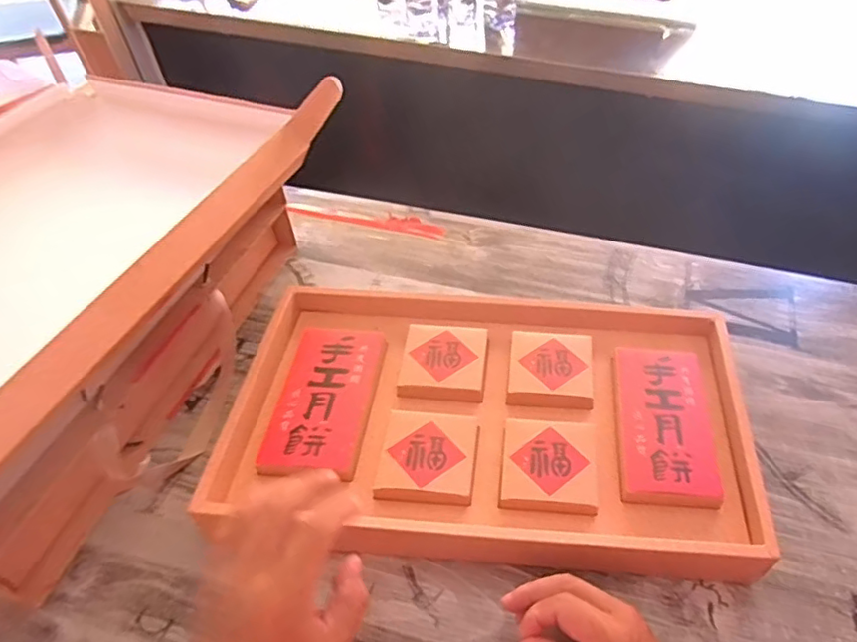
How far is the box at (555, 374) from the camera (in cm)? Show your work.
Edge pixels: (508, 370), (593, 370)
Real size: about 8.7 cm
Apparent size = 593 - 508 = 85 px
Focal length: about 580 px
Distance = focal length * real size / apparent size = 580 * 8.7 / 85 = 59.4 cm
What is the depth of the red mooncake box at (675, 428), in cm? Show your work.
Edge pixels: (662, 349), (672, 504)
Real size: about 14.8 cm
Apparent size = sqrt((672 - 662)^2 + (504 - 349)^2) = 155 px
Distance = focal length * real size / apparent size = 580 * 14.8 / 155 = 55.4 cm
